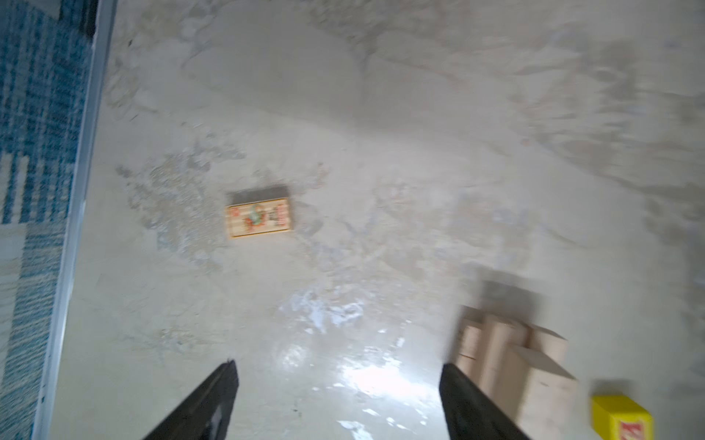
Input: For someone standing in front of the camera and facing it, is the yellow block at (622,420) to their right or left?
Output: left
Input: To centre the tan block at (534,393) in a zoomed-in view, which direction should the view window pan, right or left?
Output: right
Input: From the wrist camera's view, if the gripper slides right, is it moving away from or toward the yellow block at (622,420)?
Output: toward
